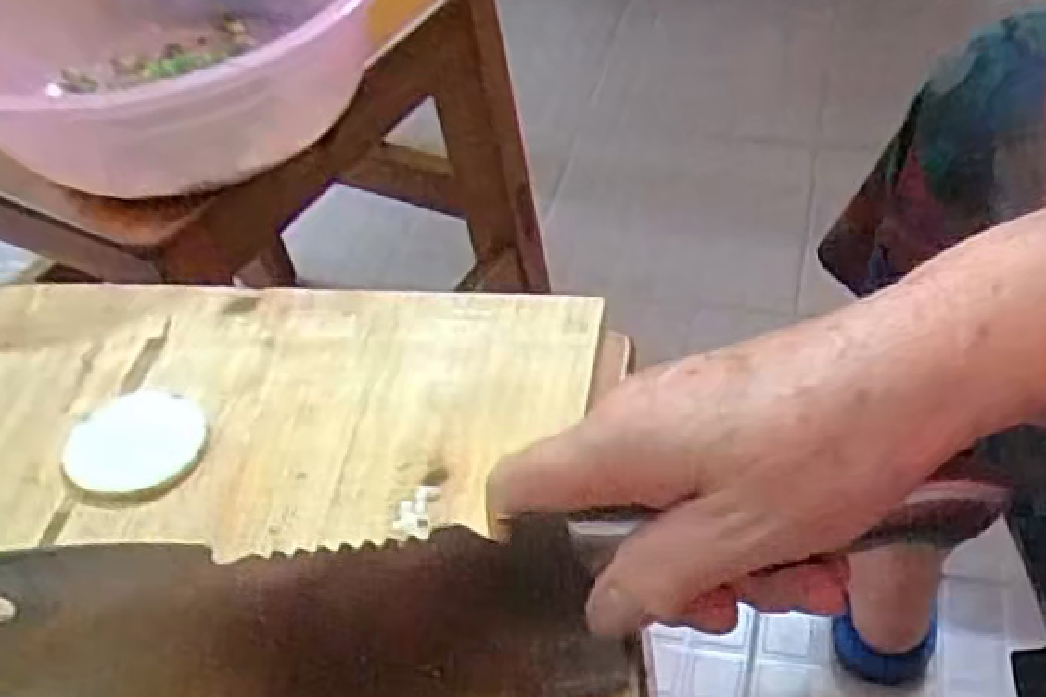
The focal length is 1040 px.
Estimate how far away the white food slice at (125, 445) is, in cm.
43.5
